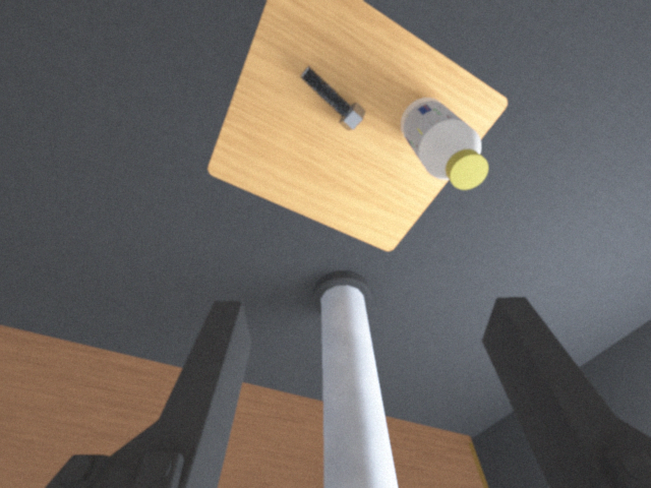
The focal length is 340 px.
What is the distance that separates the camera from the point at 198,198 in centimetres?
43.6

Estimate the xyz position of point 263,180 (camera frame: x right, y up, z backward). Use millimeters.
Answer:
(-76, 79, -424)

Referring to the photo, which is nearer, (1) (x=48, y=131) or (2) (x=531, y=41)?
(2) (x=531, y=41)

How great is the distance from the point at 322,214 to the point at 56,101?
0.317 metres

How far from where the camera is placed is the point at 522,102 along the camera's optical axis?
37.9cm

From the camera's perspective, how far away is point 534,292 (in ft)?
1.816

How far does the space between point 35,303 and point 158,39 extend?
0.456 m

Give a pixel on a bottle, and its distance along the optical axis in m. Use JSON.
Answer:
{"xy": [444, 143], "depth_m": 0.290}

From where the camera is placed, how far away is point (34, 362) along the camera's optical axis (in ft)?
6.027

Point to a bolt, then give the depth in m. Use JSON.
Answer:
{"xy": [335, 100], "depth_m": 0.355}

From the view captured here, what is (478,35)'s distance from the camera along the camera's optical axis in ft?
1.115

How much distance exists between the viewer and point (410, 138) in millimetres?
350

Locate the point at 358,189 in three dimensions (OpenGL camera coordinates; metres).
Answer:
(0.042, 0.069, -0.435)

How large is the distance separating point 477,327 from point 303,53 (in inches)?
20.21

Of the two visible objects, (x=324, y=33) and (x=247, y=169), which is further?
(x=247, y=169)

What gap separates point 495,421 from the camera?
2.617 feet

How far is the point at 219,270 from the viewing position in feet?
1.660

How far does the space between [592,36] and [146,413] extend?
2633 mm
